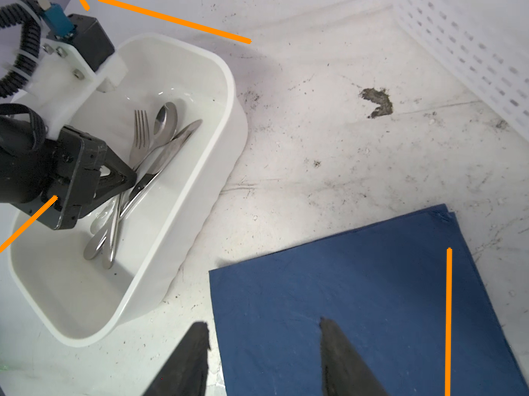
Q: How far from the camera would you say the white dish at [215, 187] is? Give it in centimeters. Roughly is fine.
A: roughly 23 cm
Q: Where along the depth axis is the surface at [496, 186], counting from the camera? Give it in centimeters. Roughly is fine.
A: roughly 19 cm
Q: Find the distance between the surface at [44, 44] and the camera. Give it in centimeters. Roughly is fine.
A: roughly 17 cm
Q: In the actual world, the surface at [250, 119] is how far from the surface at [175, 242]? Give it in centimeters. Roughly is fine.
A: roughly 14 cm
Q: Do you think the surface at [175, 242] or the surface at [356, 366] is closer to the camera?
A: the surface at [356, 366]
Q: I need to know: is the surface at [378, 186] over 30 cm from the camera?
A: nope
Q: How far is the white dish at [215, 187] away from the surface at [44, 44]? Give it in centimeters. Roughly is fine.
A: roughly 15 cm
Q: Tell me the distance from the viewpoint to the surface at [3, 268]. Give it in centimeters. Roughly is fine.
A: roughly 33 cm
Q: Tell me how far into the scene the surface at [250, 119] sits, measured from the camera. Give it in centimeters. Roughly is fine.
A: roughly 26 cm
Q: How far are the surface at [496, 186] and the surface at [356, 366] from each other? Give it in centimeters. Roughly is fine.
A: roughly 19 cm
